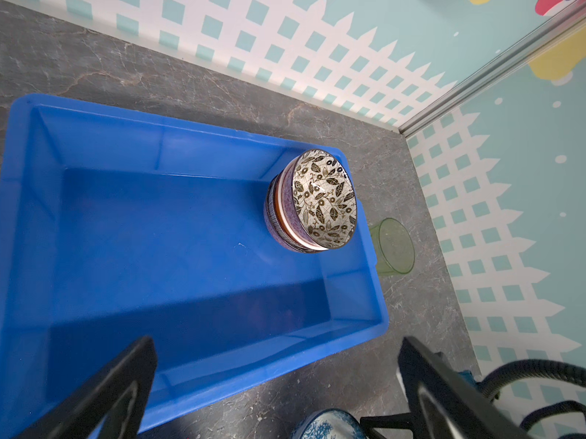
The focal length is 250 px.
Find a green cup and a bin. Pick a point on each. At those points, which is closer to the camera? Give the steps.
Green cup: at (394, 247), depth ≈ 37.5 cm
Bin: at (33, 228), depth ≈ 19.3 cm
Depths: 19.3 < 37.5
Closer to the camera: bin
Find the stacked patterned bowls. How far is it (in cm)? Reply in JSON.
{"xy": [322, 201], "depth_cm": 35.4}
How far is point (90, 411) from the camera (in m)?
0.065
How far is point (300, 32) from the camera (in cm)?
43.9
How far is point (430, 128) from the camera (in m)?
0.699
